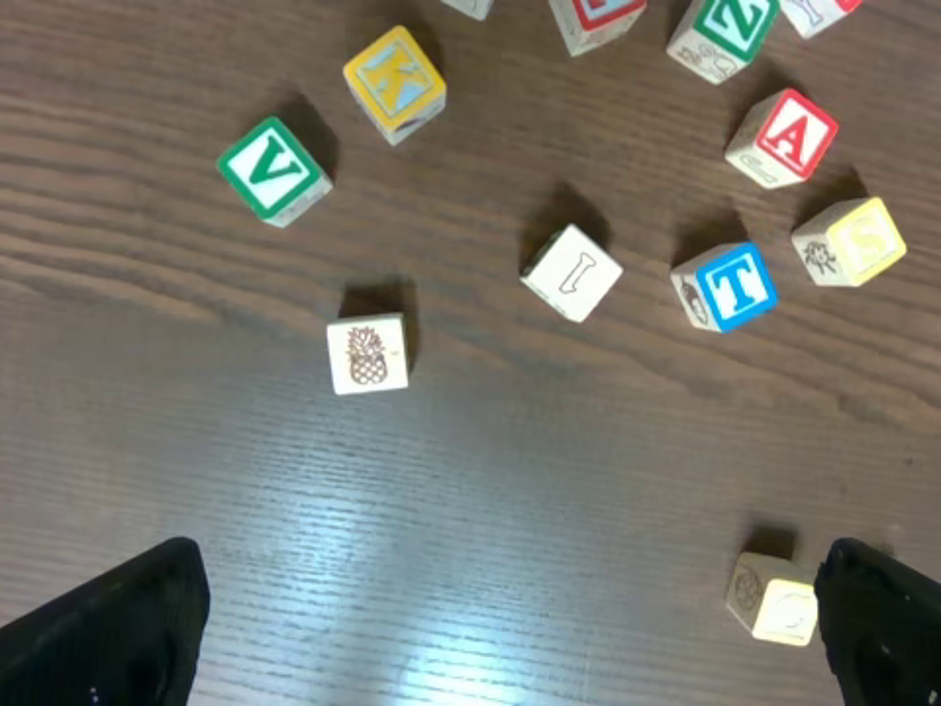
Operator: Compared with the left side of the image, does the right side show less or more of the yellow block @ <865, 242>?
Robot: more
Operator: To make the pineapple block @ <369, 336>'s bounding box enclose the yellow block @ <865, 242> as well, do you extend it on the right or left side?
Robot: right
